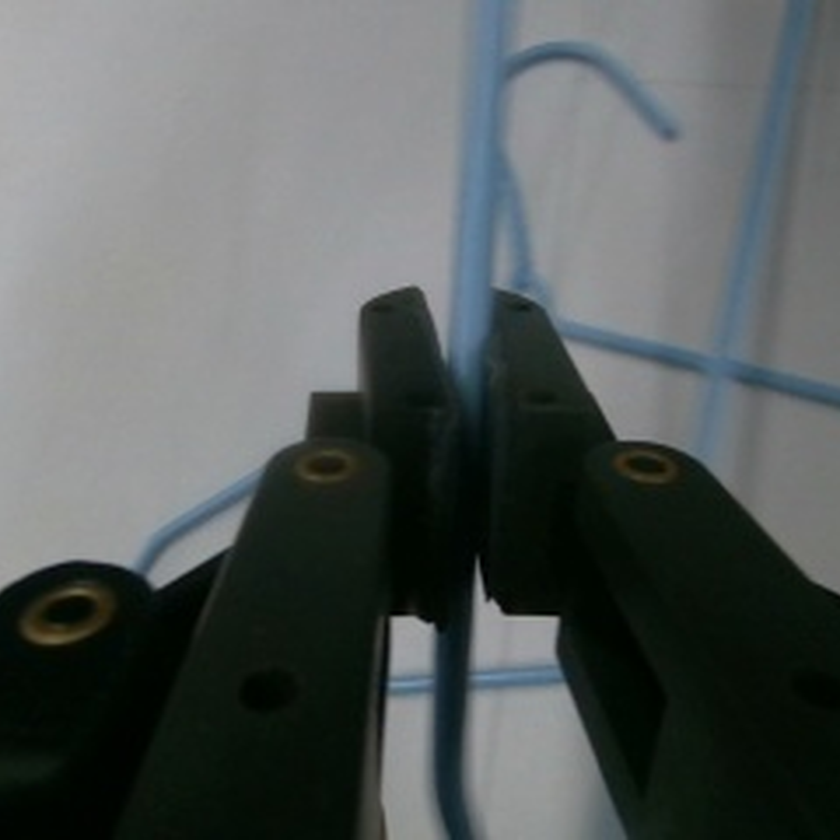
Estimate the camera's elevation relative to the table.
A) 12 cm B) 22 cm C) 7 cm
B
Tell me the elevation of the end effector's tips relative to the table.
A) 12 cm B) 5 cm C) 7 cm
A
